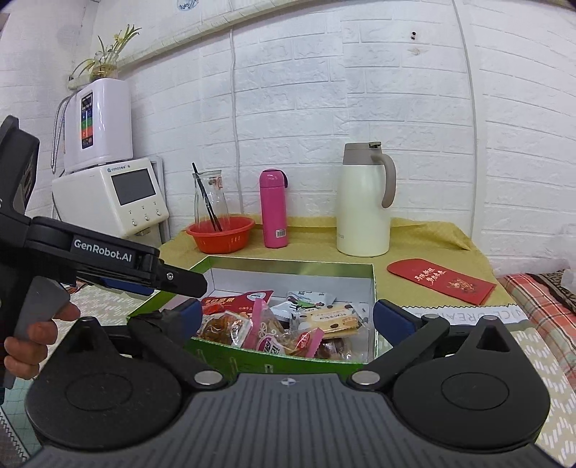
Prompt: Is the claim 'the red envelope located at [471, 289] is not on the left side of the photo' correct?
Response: Yes.

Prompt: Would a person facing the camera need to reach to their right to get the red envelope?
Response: No.

